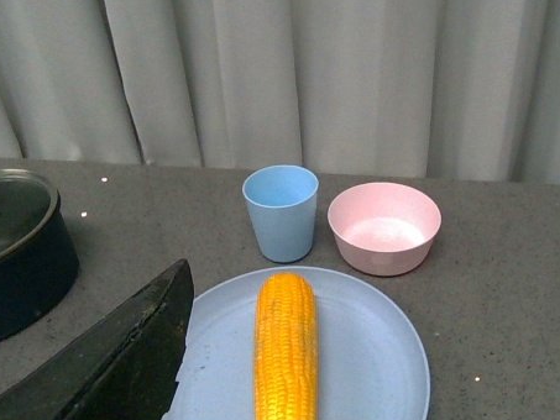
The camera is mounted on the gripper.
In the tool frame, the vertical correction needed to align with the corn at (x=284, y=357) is 24cm down.
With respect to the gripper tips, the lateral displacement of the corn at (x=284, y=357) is 5cm left.
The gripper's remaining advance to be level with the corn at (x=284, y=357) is 17cm.
